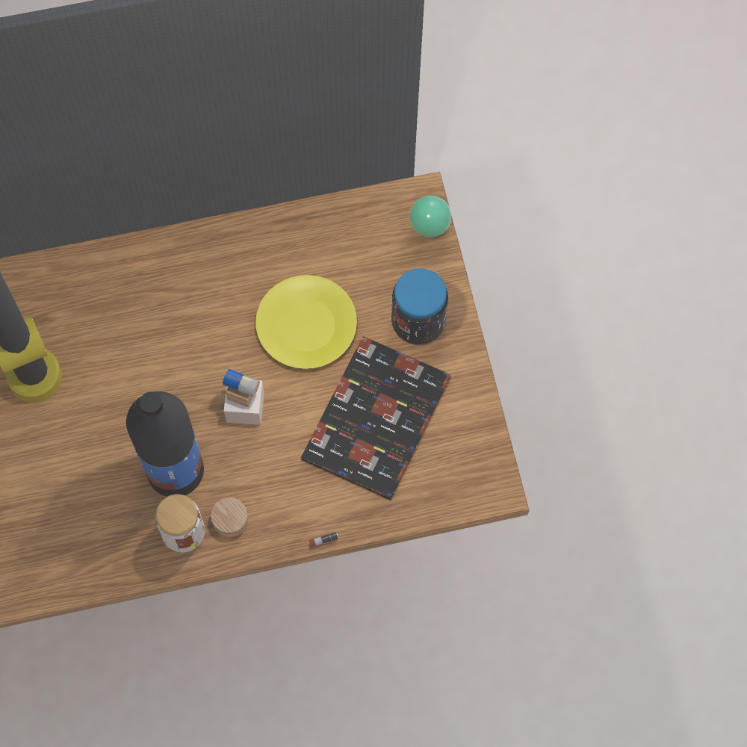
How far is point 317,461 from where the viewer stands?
8.320 feet

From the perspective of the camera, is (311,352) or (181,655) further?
(181,655)

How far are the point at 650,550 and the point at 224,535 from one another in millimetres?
1158

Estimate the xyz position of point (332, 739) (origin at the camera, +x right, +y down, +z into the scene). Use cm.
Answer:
(-8.0, 70.9, 321.2)

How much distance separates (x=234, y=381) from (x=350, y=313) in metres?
0.247

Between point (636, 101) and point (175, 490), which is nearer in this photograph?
point (175, 490)

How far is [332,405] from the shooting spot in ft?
8.425

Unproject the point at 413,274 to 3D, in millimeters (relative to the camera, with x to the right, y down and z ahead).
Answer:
(61, -151, 2529)

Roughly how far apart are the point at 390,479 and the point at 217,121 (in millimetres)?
707

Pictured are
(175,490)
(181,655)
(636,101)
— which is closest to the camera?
(175,490)

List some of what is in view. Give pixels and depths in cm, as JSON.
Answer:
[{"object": "battery", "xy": [323, 539], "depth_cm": 249.2}]

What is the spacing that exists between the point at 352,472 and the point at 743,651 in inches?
44.89

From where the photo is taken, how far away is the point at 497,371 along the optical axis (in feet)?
11.421

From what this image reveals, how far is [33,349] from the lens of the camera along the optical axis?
2434mm

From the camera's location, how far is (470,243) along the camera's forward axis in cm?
358.4

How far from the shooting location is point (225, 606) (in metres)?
3.303

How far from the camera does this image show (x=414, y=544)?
3.349 metres

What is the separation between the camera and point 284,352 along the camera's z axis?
8.518ft
